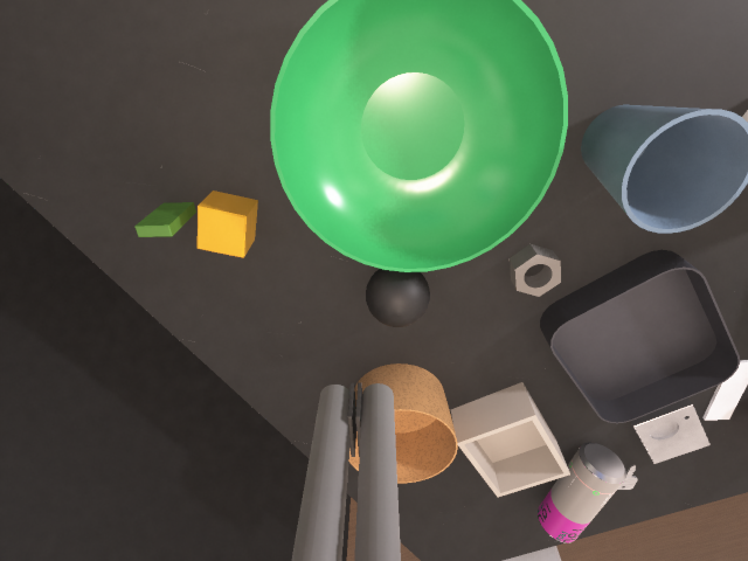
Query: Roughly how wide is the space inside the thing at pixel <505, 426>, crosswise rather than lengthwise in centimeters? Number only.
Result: 7.5
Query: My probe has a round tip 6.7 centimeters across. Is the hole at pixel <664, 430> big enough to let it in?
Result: no
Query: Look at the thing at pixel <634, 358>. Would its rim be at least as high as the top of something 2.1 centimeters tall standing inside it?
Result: yes
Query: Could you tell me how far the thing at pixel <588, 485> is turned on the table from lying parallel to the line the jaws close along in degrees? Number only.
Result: 77
